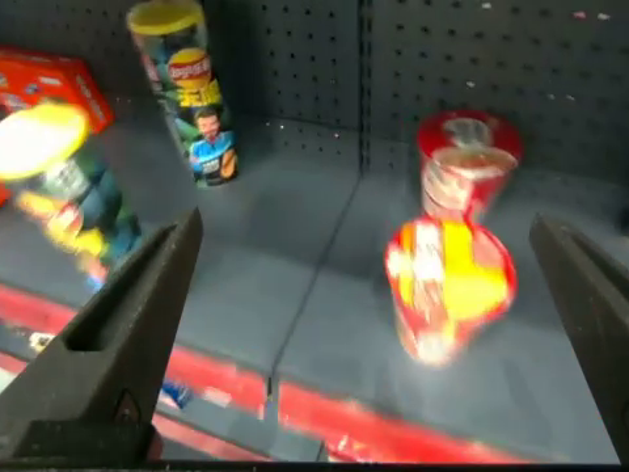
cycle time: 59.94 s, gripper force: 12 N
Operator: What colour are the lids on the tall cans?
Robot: The lids on the tall cans are yellow.
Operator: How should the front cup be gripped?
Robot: Grip it gently around its sides, keeping it upright so the cup isn't crushed or knocked into the one behind it.
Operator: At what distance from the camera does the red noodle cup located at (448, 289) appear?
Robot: Approx. 304 mm.
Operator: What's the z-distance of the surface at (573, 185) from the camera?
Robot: Approx. 485 mm.
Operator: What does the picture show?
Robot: A gripper reaches toward a dark store shelf with a perforated back panel, holding two tall cans with yellow lids, two mostly red cups and a red package at the left edge.
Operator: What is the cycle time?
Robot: The cycle time is 59.94 s.
